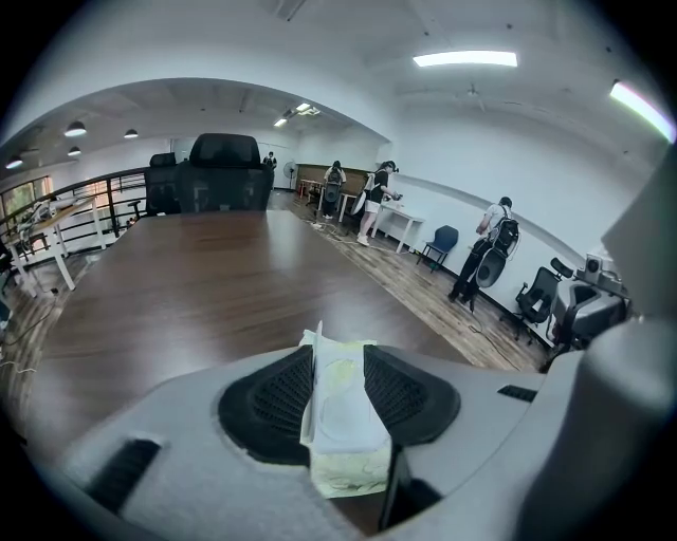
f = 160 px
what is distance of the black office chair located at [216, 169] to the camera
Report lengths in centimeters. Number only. 59.9
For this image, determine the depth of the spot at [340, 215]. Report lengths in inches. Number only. 159.4
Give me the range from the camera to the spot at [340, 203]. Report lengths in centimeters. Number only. 414.7
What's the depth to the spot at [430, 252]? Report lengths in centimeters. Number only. 286.2
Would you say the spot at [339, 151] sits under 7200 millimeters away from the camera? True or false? true
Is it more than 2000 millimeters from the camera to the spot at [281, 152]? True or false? true
